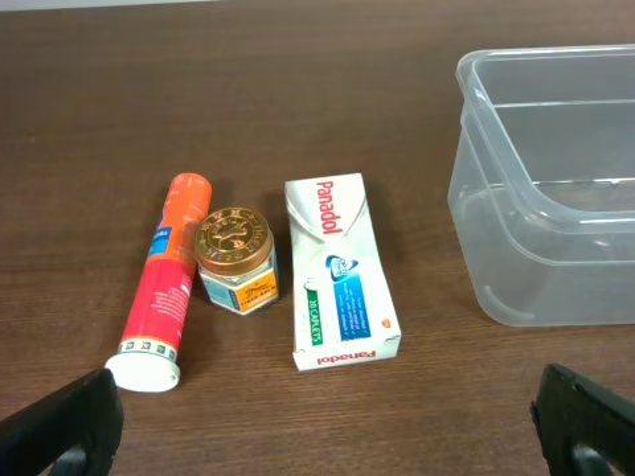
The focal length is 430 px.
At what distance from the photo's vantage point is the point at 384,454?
0.657 ft

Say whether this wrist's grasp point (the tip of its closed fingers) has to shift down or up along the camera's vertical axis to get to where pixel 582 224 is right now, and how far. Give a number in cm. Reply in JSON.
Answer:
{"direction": "up", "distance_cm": 4.0}

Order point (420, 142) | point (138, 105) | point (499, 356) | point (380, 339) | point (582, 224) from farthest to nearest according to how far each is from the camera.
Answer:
point (138, 105) > point (420, 142) > point (499, 356) > point (380, 339) > point (582, 224)

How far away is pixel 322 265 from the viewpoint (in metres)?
0.231

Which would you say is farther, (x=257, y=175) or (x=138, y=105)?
(x=138, y=105)

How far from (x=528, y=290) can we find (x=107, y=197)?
0.288 metres

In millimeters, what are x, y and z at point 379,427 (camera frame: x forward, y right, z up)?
(208, 30, -93)

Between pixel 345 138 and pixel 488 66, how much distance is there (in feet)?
0.461

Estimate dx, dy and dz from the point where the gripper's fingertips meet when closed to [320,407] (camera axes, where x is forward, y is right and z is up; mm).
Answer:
(120, -1, -51)

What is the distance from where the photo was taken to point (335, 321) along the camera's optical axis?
0.210m

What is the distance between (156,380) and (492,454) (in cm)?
16.5

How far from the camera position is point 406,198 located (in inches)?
12.11

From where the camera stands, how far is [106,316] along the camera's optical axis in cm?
25.5

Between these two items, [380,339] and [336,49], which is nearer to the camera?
[380,339]

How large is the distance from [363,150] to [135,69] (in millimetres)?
262

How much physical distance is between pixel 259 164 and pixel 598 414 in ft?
0.967

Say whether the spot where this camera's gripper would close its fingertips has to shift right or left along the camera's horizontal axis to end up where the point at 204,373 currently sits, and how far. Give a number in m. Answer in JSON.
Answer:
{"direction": "left", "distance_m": 0.062}

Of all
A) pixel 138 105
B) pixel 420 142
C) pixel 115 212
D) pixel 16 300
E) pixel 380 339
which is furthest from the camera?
pixel 138 105

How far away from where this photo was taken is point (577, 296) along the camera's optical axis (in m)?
0.211

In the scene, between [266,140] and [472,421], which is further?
[266,140]

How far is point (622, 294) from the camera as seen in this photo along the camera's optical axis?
21.0 cm

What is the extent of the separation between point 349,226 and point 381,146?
4.96 inches

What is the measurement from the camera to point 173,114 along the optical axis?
0.387 meters

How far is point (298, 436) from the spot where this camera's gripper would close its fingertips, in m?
0.128

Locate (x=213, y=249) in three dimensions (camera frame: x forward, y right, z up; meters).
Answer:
(0.223, -0.053, -0.006)

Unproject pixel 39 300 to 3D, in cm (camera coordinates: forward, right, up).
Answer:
(26.4, -16.8, -3.8)

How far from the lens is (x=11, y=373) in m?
0.234
